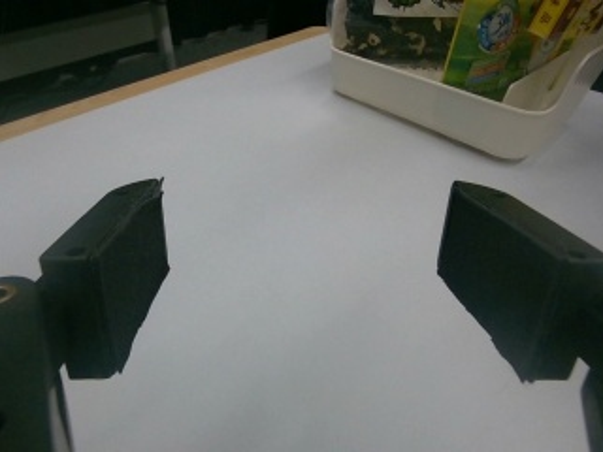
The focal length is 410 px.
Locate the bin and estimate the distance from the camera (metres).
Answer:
[481, 113], 0.349 metres

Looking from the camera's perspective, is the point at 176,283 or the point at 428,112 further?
the point at 428,112

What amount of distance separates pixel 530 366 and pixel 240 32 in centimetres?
274.7

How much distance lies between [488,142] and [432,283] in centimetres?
16.4

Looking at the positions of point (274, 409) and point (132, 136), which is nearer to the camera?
point (274, 409)

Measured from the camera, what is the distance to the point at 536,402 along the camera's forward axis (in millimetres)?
209

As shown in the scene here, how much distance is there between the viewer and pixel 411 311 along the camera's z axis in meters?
0.246

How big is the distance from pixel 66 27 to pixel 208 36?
1022 mm

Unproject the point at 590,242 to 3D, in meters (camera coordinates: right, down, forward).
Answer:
(0.203, 0.011, 0.298)

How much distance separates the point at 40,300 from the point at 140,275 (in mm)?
23

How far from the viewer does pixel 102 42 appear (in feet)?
5.276

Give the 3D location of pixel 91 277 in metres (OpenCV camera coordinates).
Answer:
(-0.037, 0.009, 0.070)

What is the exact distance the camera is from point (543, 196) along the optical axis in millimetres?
336

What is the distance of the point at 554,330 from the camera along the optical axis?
8.1cm

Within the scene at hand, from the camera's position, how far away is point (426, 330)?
237 mm

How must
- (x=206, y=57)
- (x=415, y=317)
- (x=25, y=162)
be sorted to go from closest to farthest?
(x=415, y=317)
(x=25, y=162)
(x=206, y=57)

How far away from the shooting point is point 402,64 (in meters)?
0.431

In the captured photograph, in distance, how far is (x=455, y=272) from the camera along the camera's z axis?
4.24 inches
